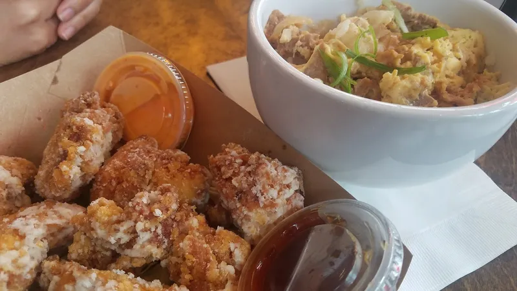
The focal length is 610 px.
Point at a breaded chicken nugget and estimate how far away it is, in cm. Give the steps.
Position in the image: (126, 231)
Endpoints: (68, 255), (190, 206)
Size in pixels = sqrt((190 - 68)**2 + (255 - 206)**2) = 131 px
Real size ~ 6.3 cm
Distance from the camera = focal length * real size / size in pixels = 610 * 6.3 / 131 = 29.3 cm
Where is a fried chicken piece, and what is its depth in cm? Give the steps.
Position in the image: (150, 173)
Endpoints: (99, 172), (209, 176)
Size in pixels = sqrt((209 - 99)**2 + (176 - 172)**2) = 110 px
Real size ~ 5.8 cm
Distance from the camera = focal length * real size / size in pixels = 610 * 5.8 / 110 = 32.2 cm
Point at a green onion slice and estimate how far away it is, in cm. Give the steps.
Position in the image: (382, 66)
Endpoints: (345, 53), (422, 71)
Size in pixels = sqrt((422 - 345)**2 + (71 - 53)**2) = 79 px
Real size ~ 3.9 cm
Distance from the camera = focal length * real size / size in pixels = 610 * 3.9 / 79 = 30.1 cm
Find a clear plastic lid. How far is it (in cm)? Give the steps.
Position in the image: (148, 97)
Endpoints: (114, 61), (187, 137)
Size in pixels = sqrt((187 - 114)**2 + (137 - 61)**2) = 105 px
Real size ~ 6.3 cm
Distance from the camera = focal length * real size / size in pixels = 610 * 6.3 / 105 = 36.6 cm
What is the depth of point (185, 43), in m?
0.424
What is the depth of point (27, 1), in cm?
39.6
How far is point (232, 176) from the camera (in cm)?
30.9
